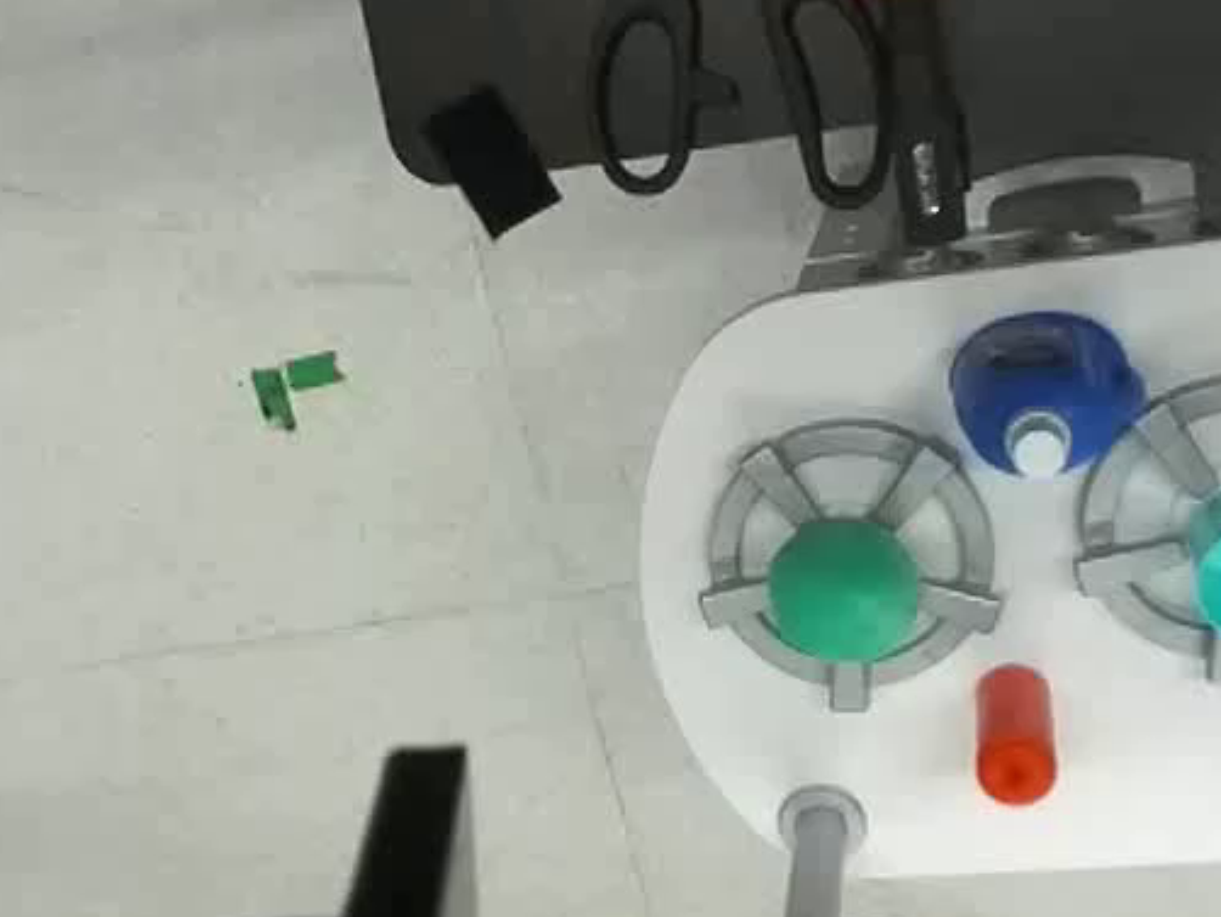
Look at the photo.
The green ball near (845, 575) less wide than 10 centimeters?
Yes.
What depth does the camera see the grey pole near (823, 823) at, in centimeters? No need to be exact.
89 centimeters.
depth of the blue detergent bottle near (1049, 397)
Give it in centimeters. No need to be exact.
71 centimeters.
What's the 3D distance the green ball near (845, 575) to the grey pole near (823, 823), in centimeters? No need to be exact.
16 centimeters.
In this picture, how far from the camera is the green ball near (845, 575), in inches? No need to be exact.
31 inches.
